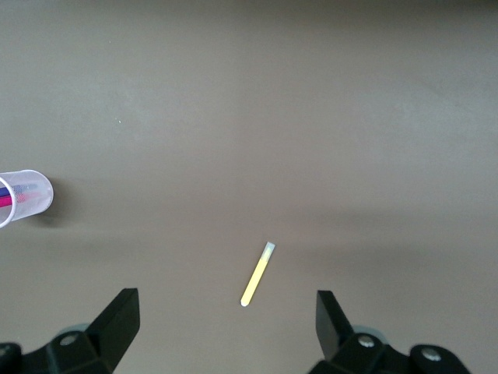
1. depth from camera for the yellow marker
569 mm or so.
